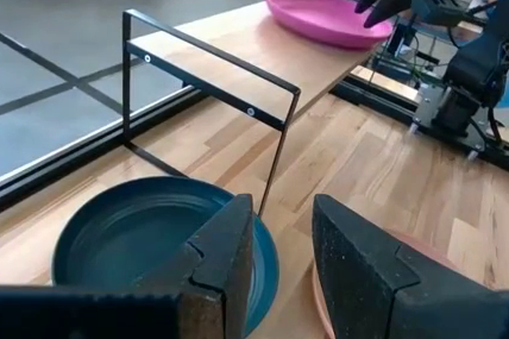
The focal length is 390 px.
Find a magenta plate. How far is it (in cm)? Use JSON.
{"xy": [333, 30], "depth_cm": 50.8}
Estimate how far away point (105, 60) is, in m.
2.45
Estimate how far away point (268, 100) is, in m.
0.37
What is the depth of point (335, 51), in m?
0.52
